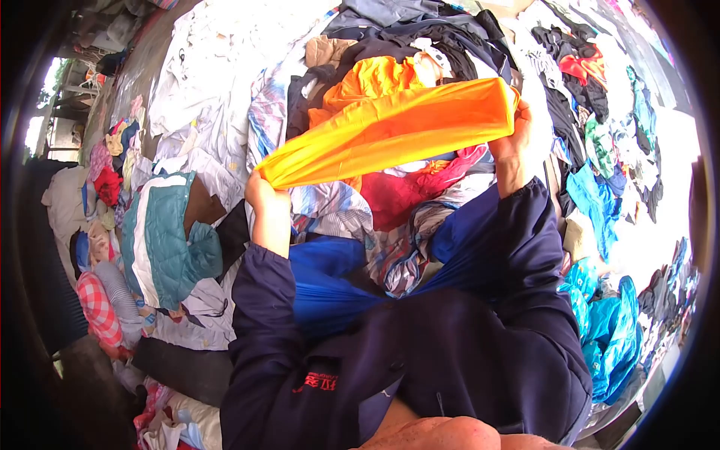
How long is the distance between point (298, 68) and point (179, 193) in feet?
2.563

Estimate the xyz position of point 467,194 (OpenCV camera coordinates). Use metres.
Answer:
(0.382, -0.064, 0.717)

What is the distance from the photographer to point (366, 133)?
52.7 cm

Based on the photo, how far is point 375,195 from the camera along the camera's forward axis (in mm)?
835

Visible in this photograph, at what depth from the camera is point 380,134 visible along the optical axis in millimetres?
517

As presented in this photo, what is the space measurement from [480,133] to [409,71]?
0.430 metres

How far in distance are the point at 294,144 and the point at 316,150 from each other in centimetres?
5.0

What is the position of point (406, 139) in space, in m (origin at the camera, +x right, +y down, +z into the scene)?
(0.082, -0.120, 0.353)

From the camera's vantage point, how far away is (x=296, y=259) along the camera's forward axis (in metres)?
0.581

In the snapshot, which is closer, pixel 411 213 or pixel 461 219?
pixel 461 219

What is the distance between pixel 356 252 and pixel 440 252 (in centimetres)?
29.5

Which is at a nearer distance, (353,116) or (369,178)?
(353,116)

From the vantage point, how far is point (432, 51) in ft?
1.842

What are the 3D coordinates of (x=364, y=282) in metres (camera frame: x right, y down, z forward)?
(0.035, 0.256, 0.833)

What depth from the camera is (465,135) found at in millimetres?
312

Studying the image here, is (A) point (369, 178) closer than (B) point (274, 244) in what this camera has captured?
No

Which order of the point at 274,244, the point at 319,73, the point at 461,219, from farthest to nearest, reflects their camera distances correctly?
1. the point at 319,73
2. the point at 461,219
3. the point at 274,244

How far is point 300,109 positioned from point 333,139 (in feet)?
1.548

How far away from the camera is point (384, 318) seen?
35.0 cm

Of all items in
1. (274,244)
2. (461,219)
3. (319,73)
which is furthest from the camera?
(319,73)

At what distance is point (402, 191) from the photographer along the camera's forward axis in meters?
0.791

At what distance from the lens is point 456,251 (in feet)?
1.503

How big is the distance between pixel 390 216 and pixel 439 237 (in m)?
0.203
